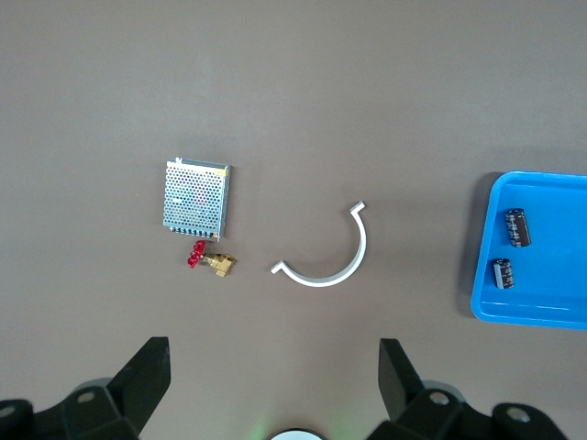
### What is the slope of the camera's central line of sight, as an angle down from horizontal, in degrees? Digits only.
79

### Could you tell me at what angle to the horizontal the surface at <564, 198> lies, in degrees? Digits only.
0

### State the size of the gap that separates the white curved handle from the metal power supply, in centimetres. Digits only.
10.4

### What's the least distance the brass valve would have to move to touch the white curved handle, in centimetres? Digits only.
6.4

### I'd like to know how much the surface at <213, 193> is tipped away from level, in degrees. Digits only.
2

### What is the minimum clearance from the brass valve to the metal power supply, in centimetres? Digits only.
3.4

